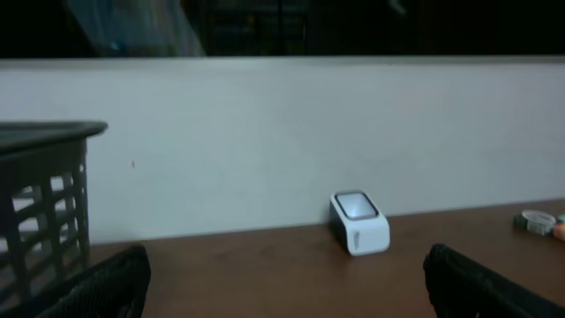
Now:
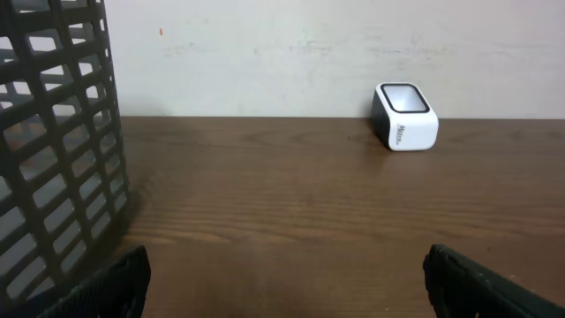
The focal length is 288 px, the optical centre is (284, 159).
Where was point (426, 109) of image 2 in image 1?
[376, 214]
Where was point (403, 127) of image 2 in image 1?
[358, 233]
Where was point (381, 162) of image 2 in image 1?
[344, 269]
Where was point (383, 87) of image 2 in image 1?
[337, 196]
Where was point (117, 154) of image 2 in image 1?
hidden
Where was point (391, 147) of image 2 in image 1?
[351, 252]
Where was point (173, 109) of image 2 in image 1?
[141, 232]
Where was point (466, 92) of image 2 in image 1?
[409, 191]
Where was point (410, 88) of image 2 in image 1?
[360, 195]
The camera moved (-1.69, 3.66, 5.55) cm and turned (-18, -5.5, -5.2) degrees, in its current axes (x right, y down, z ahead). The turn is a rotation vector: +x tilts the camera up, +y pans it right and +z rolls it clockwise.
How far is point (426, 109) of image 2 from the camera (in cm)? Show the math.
In image 1: (376, 214)
Lens distortion: small
Without the rotation = (376, 214) rotated by (18, 5.5, 5.2) degrees = (405, 133)
Shift in y = 133 - 109 = 24 px
Pixels from centre = 133 - 159 = -26 px
Depth = (focal length · move down - pixels from centre · move ahead) / shift = (288 · 3.66 - (-26) · 5.55) / 24 = (1054.08 - (-144.3)) / 24 = 1198.38 / 24 = 49.9 cm
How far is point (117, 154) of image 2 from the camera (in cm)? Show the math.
In image 1: hidden, so can't triangulate
Depth by eye ≈ 27.9 cm
